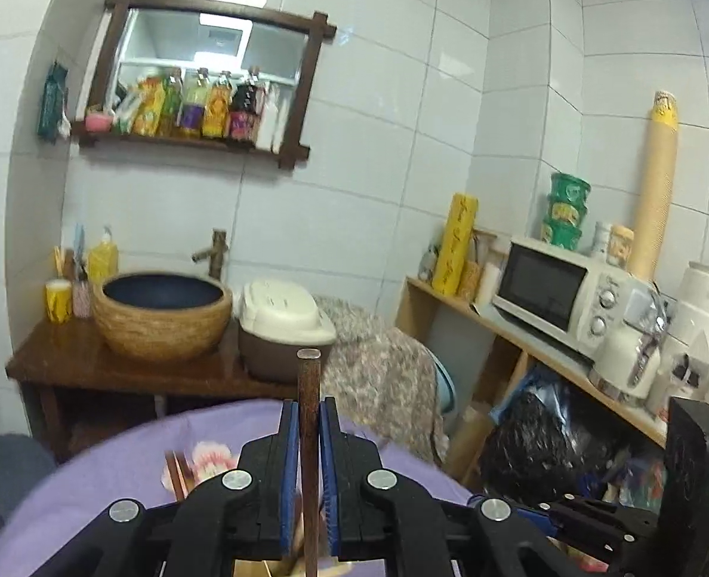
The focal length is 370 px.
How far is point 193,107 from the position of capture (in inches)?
35.46

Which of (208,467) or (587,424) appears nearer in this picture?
(208,467)

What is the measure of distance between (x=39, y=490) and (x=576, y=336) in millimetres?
1186

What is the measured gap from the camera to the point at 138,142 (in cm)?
93.2

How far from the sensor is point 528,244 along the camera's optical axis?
104.8 centimetres

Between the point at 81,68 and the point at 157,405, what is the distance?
43.09 inches

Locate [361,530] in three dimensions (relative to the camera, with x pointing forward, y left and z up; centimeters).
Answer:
(6.4, -0.3, -4.9)

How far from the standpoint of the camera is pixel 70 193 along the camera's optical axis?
87.7cm

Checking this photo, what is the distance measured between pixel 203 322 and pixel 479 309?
82.3cm

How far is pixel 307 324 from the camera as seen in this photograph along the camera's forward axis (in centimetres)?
80.9

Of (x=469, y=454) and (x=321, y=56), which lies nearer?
(x=321, y=56)

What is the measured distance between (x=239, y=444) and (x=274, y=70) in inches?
43.95

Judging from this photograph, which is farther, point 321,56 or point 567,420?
point 321,56

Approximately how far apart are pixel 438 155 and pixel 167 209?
1.02 meters

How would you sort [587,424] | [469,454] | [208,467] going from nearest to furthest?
[208,467], [587,424], [469,454]

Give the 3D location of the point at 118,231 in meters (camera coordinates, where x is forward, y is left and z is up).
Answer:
(0.983, 0.742, 0.197)

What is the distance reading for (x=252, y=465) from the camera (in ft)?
0.27

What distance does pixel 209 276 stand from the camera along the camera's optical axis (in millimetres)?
1080

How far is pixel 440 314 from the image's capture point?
5.055 ft

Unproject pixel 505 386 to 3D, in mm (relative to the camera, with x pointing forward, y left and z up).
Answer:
(1225, -558, -342)

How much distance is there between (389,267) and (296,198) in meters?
0.46

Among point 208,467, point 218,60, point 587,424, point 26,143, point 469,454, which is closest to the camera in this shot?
point 208,467

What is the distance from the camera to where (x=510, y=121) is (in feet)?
4.04
